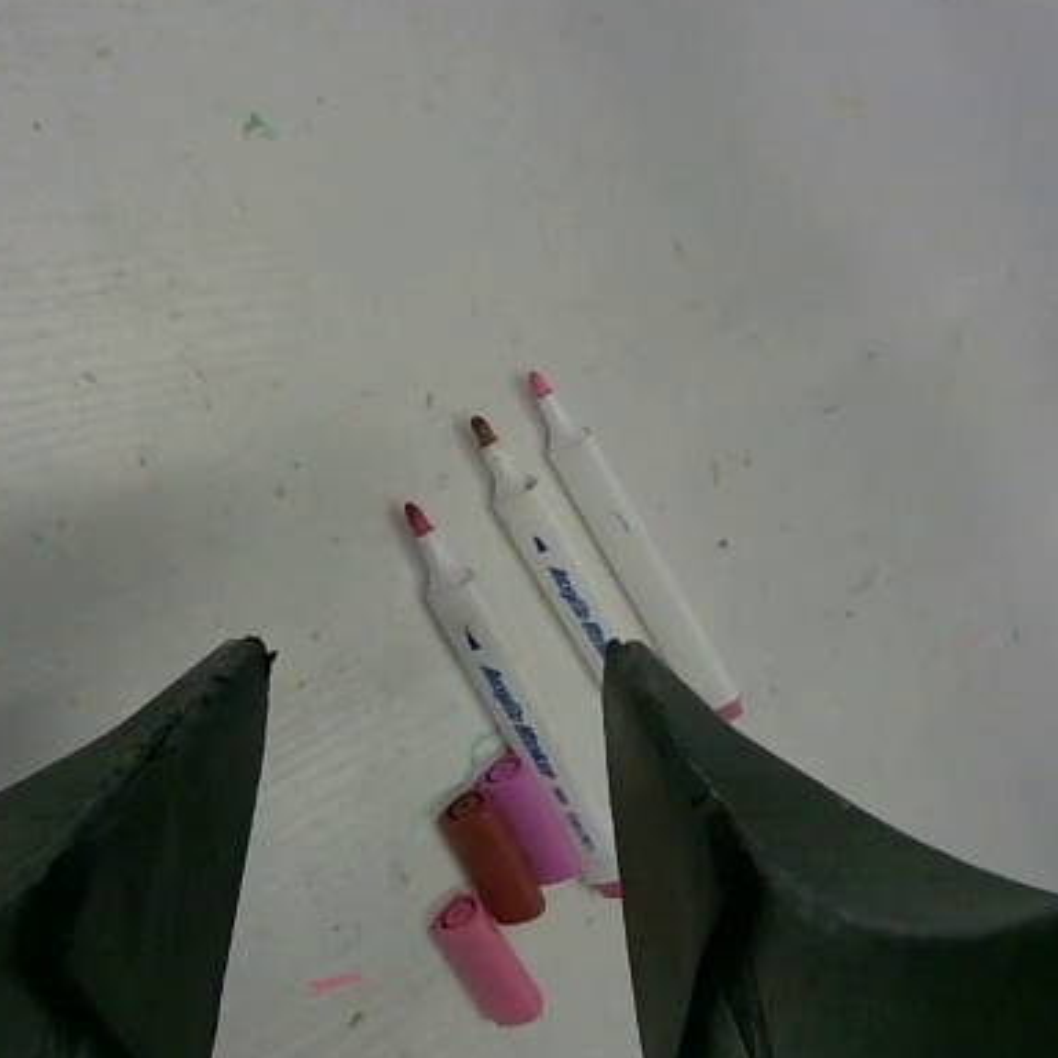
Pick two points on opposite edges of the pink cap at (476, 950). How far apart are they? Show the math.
Actual size ≈ 3.3 cm
Endpoints: (446, 905), (524, 1022)
Apparent size = √((524 − 446)² + (1022 − 905)²) = 141 px
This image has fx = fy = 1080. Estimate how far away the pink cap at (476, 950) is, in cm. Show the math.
Depth = focal length × actual size ÷ apparent size = 1080 × 3.3 ÷ 141 = 25.3 cm
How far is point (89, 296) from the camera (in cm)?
20.0
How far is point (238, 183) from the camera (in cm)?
22.1
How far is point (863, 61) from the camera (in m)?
0.38
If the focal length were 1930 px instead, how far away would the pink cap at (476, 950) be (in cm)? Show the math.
Depth = focal length × actual size ÷ apparent size = 1930 × 3.3 ÷ 141 = 45.2 cm
